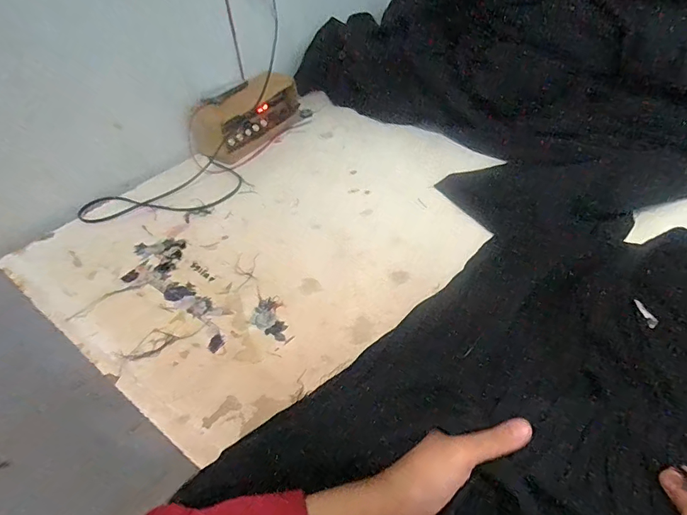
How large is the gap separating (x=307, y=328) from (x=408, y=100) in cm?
49.0

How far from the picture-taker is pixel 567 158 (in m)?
0.590

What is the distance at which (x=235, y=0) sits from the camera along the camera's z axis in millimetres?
690

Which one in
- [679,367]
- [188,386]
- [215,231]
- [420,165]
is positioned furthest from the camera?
[420,165]

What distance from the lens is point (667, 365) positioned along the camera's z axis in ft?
1.178

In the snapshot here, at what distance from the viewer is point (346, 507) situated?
0.288m

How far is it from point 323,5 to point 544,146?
51.7 centimetres

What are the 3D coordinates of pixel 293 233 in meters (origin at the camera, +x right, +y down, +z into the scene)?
(-0.065, -0.031, 0.578)

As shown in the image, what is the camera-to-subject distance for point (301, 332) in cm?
46.8

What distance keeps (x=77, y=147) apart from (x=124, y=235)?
0.126 meters

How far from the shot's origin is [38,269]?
1.897 ft

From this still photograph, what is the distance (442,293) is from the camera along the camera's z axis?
40.6cm

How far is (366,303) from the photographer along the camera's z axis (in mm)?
483

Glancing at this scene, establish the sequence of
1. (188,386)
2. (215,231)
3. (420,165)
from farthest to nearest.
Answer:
(420,165)
(215,231)
(188,386)

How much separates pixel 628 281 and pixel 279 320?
35.9 centimetres

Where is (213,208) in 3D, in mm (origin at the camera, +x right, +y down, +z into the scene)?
(-185, -70, 627)

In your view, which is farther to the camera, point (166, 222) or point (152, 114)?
point (152, 114)

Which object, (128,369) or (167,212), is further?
(167,212)

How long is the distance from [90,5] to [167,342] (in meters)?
0.353

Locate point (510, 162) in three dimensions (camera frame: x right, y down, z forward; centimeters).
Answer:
(24.9, -14.1, 62.3)

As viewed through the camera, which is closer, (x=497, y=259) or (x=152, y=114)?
(x=497, y=259)

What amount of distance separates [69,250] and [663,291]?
27.34 inches

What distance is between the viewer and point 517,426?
0.293 m
